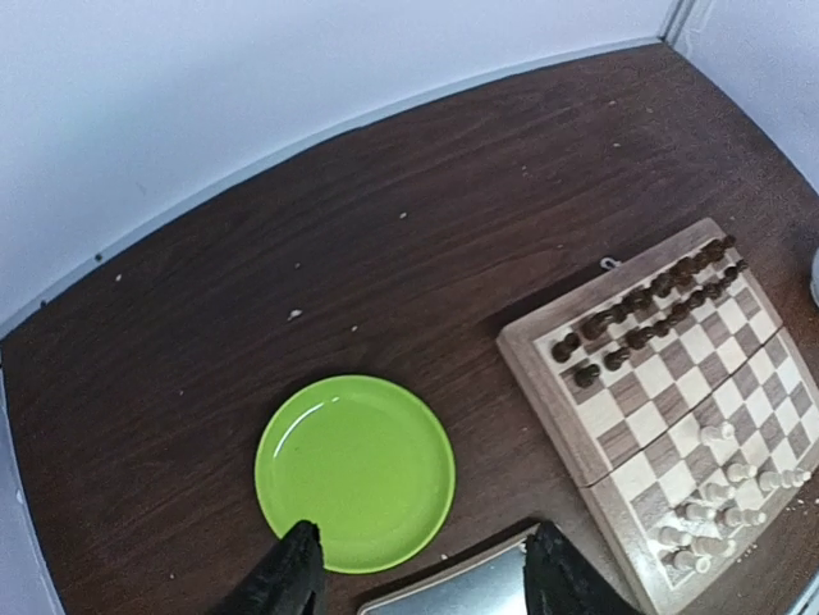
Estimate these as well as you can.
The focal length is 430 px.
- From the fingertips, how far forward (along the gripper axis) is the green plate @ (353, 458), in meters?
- 0.182m
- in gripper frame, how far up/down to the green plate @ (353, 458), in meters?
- 0.141m down
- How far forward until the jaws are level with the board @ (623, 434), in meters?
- 0.181m
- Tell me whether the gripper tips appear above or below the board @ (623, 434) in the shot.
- below
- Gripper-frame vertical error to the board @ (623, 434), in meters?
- 0.123m down
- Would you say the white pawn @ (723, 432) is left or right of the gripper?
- right
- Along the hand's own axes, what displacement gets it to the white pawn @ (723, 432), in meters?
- 0.262m right; 0.129m down; 0.178m forward
